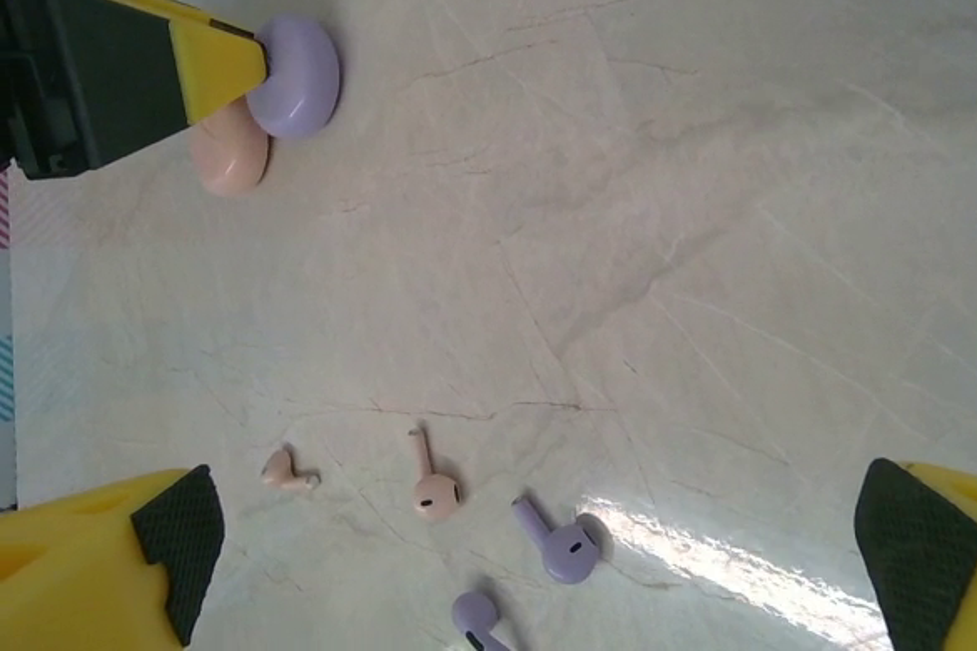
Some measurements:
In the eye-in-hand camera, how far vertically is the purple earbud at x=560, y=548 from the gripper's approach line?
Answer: 9.1 cm down
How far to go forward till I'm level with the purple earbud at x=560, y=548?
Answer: 6.7 cm
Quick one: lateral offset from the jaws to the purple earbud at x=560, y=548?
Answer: 0.8 cm to the right
